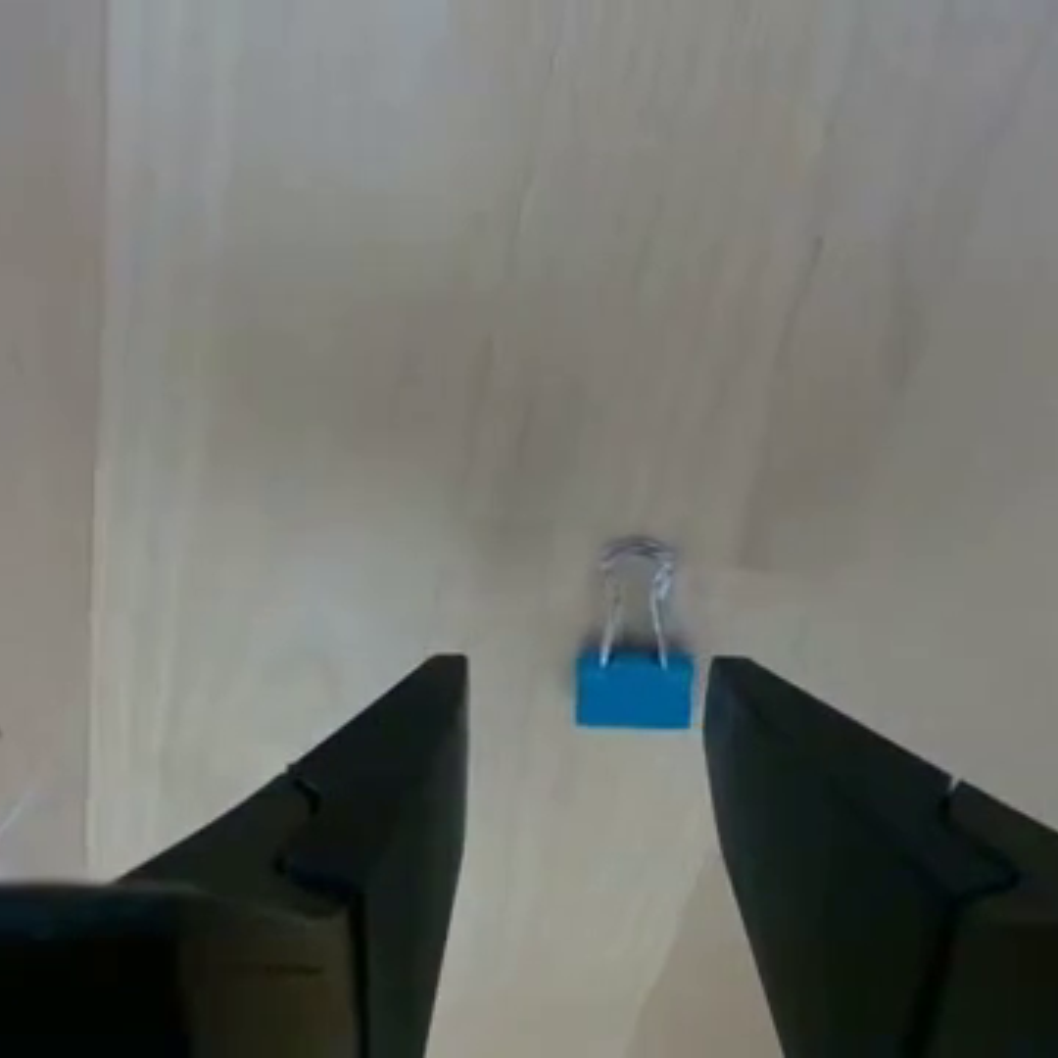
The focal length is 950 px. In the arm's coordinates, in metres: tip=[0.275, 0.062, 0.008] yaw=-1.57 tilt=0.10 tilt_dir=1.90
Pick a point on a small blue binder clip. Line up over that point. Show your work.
Small blue binder clip: at (633, 674)
Where the gripper would land: (592, 607)
Error right in the image ≈ 0.006 m
Error up in the image ≈ -0.009 m
Image right, in the arm's axes = (cos(yaw), sin(yaw)) = (cos(-1.57), sin(-1.57)) = (0.001, -1.000)
Image up, in the arm's axes = (-sin(yaw), cos(yaw)) = (1.000, 0.001)
Move = error right × image right + error up × image up = 0.006 × (0.001, -1.000) + (-0.009) × (1.000, 0.001) = (-0.009, -0.006) m
Target = tip + move = (0.275, 0.062) + (-0.009, -0.006) = (0.266, 0.056) m
Length of the move = √((-0.009)² + (-0.006)²) = 0.011 m
Lined up to begin with (within 0.02 m)? 0.011 < 0.02, so yes
